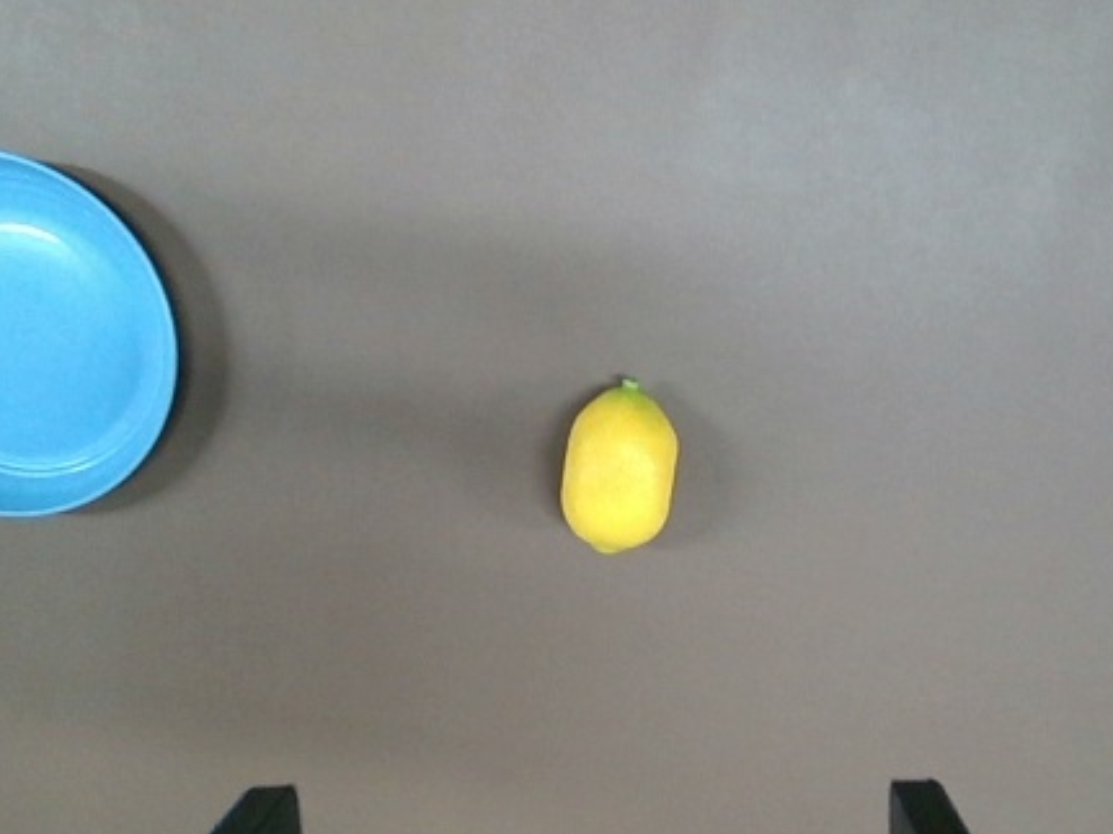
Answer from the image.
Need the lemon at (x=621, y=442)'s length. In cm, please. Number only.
9.1

